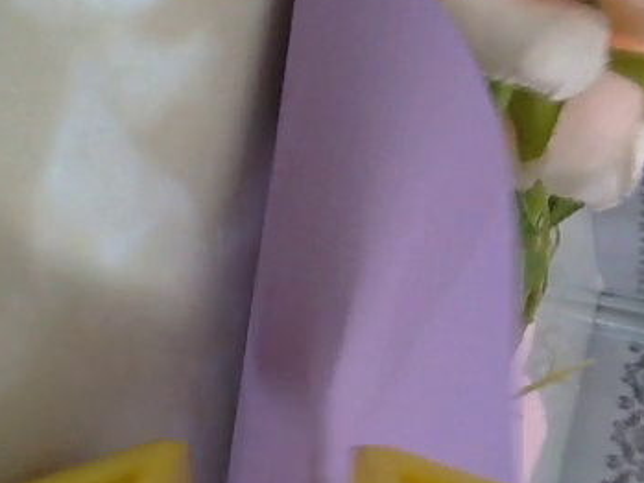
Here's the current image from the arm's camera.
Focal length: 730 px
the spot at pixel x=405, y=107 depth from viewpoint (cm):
11
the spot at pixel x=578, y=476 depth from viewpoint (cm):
76
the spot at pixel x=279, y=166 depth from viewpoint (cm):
11
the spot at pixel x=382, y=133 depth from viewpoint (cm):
11
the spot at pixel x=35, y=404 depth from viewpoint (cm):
8
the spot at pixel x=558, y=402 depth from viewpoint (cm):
62
